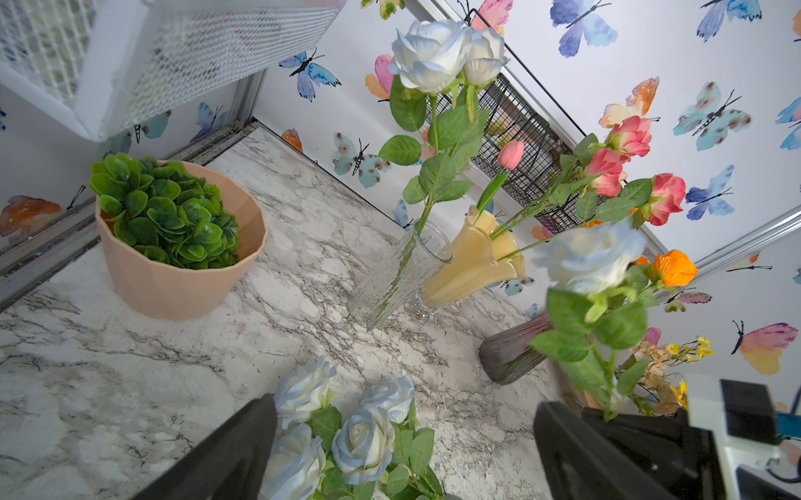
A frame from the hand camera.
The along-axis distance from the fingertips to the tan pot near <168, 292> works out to 6 inches.
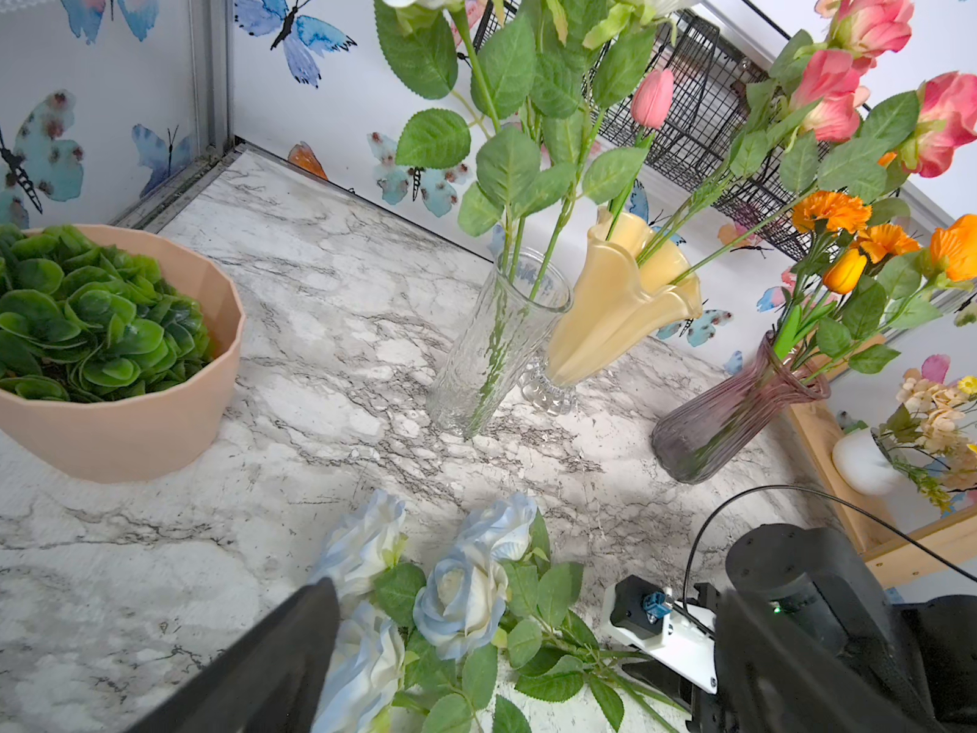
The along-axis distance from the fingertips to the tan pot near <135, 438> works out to 6 inches.
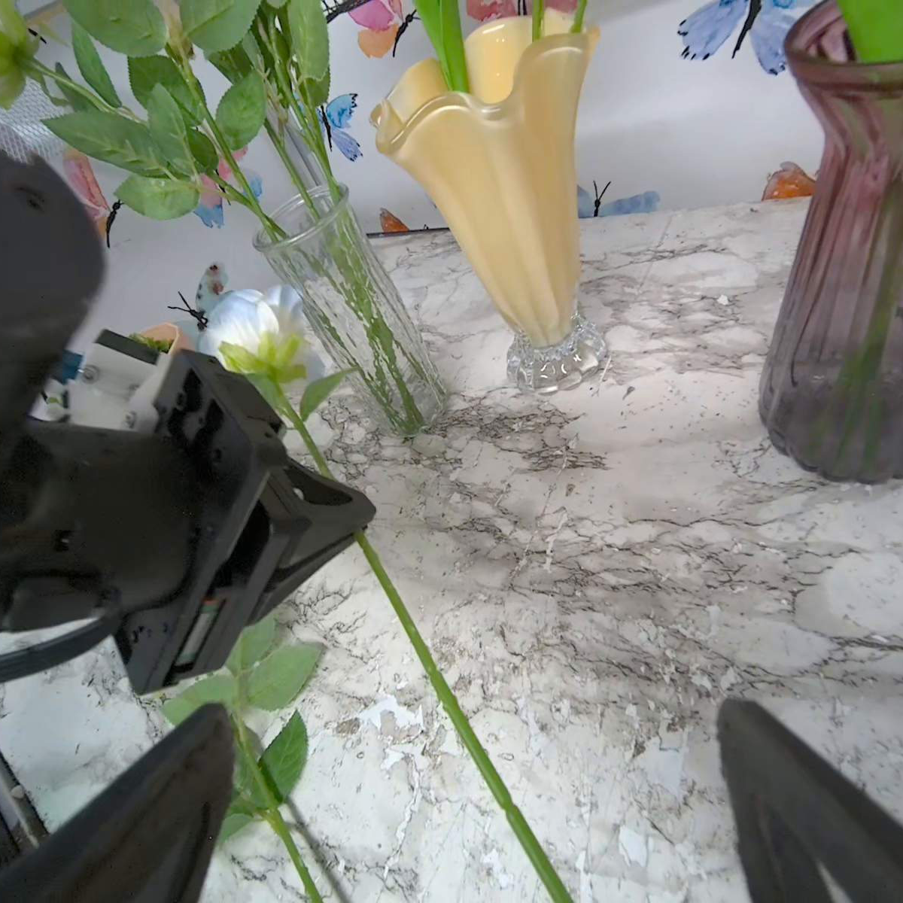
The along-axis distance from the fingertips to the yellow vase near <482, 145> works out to 10 inches.
